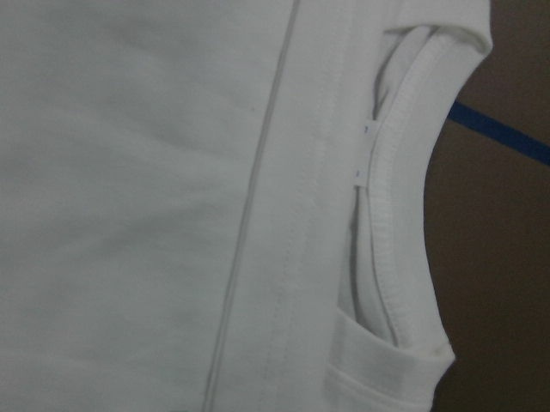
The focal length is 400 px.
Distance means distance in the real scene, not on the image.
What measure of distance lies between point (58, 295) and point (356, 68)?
0.147m

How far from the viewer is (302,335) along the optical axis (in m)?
0.157

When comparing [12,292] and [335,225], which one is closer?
[12,292]

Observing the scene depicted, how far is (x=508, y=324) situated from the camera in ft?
0.620

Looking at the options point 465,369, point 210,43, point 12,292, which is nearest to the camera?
point 12,292

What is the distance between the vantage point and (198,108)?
15.5 cm

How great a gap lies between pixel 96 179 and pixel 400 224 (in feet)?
0.404

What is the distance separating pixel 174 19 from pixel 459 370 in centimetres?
19.4

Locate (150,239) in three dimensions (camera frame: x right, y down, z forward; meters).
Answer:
(-0.046, 0.013, 0.147)

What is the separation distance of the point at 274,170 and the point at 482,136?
0.109 meters

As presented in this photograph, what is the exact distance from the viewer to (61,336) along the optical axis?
0.137 m

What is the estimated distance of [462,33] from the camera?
189 millimetres

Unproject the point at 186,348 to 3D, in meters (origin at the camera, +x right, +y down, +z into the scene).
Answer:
(-0.033, 0.053, 0.147)

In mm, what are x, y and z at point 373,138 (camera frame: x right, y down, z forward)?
(42, -29, 172)

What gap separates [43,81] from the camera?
0.466 feet

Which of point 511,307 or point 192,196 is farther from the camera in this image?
point 511,307

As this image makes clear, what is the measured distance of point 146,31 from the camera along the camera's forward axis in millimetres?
152

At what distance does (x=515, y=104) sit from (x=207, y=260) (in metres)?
0.171

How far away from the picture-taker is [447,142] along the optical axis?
188mm

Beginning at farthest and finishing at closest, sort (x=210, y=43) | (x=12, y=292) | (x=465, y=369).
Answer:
(x=465, y=369), (x=210, y=43), (x=12, y=292)

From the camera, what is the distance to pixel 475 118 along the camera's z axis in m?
0.193

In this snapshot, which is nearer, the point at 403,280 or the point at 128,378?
the point at 128,378
